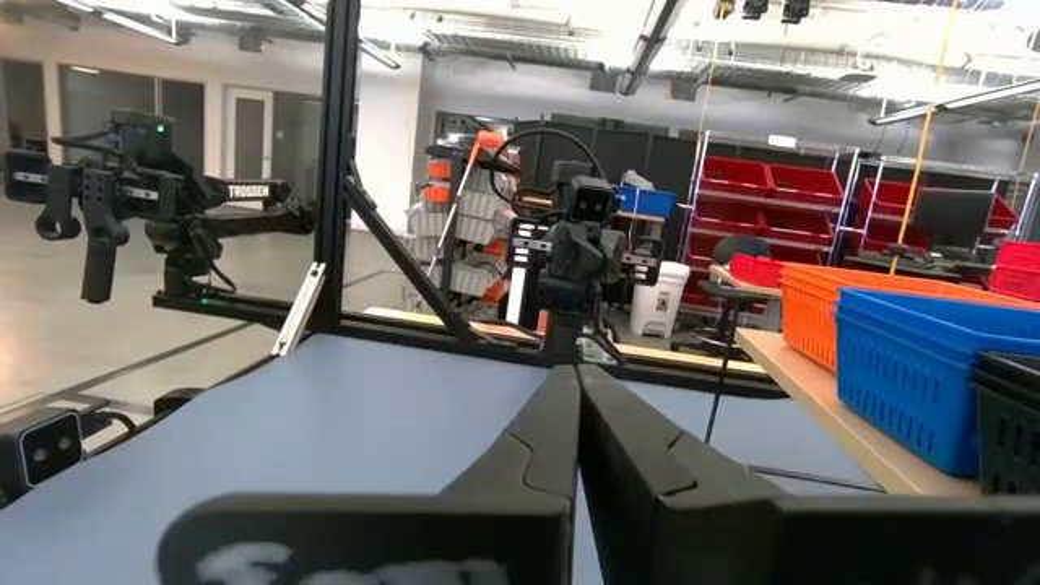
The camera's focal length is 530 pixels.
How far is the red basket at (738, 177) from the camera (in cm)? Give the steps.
True span: about 44.8 cm
Edges: (703, 172), (769, 181)
Span in pixels = sqrt((769 - 703)^2 + (181 - 172)^2) = 67 px
Depth = focal length * true span / span in pixels = 530 * 44.8 / 67 = 354.4 cm
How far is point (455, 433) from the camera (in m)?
0.530
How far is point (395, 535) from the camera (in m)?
0.035
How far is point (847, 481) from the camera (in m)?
0.520
